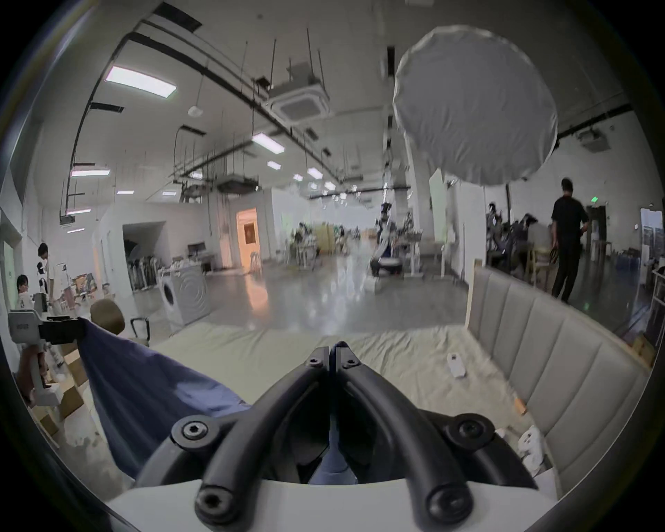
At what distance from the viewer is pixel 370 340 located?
3.292ft

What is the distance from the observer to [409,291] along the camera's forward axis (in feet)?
10.096

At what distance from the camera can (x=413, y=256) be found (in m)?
4.481

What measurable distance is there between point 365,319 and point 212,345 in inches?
68.19

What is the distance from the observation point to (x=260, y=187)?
282.65 inches

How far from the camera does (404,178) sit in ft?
22.261

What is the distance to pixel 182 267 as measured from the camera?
2.286 m

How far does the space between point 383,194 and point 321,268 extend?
13.087 feet

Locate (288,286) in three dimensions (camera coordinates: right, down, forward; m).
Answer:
(-0.942, 0.437, 4.109)

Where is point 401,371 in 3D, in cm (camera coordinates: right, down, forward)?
(29.4, 44.7, 72.5)

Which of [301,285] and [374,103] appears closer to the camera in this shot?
[301,285]

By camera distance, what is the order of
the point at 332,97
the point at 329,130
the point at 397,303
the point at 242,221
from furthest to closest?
the point at 242,221, the point at 329,130, the point at 332,97, the point at 397,303

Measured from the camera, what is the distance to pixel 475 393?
486 millimetres

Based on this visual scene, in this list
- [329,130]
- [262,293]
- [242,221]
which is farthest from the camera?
[242,221]

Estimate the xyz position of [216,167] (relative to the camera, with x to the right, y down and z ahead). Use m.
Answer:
(-4.669, -3.976, 6.384)

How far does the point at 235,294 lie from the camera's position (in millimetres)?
3829

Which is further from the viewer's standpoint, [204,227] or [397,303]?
[204,227]

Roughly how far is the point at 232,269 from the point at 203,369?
6816 mm

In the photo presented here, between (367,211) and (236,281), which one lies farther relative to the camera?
(367,211)

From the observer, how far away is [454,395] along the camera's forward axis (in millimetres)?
521

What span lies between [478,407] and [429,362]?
0.326 metres

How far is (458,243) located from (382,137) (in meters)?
5.617

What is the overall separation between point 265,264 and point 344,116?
20.234 feet
